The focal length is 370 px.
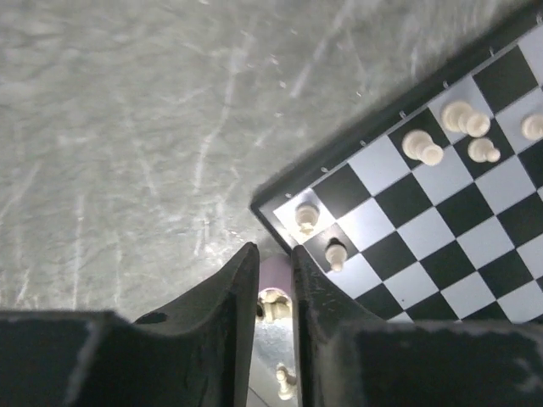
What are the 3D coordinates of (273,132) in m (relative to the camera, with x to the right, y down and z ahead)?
(0.002, -0.051, 0.267)

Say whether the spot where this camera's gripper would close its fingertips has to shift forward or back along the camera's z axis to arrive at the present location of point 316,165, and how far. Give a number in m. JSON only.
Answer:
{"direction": "forward", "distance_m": 0.106}

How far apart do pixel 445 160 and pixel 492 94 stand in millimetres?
50

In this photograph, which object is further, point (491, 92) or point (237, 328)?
point (491, 92)

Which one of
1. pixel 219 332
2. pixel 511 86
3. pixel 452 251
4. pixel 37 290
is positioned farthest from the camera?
pixel 37 290

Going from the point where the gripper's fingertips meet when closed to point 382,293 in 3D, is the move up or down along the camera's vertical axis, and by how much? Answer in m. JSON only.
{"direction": "down", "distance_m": 0.053}

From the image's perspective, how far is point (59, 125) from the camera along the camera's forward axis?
0.925 feet

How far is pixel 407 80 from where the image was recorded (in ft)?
0.81

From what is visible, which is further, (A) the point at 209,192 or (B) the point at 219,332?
(A) the point at 209,192

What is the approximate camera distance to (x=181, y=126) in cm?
27.3

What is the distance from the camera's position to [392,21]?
0.23 m

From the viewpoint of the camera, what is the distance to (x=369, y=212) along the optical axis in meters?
0.26

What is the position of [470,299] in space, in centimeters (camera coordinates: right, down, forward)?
(15.6, 7.5, 27.7)

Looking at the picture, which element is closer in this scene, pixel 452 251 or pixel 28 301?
pixel 452 251

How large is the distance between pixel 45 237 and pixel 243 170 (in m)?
0.18

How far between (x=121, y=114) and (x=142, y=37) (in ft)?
0.18

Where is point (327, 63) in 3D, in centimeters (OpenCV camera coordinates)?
(3.8, -9.6, 24.8)

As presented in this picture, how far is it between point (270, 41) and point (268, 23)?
12 mm

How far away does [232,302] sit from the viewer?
87 mm

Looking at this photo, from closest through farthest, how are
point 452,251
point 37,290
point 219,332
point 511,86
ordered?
point 219,332 → point 511,86 → point 452,251 → point 37,290

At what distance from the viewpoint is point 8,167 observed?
29.8cm

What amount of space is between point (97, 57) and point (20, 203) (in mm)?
139

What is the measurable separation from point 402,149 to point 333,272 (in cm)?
10.6

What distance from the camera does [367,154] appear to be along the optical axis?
0.25 metres

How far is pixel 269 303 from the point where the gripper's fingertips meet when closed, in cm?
16.0

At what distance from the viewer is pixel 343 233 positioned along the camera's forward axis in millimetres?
270

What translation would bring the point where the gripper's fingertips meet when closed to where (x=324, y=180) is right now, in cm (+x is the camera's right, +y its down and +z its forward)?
(3.6, -3.5, 10.9)
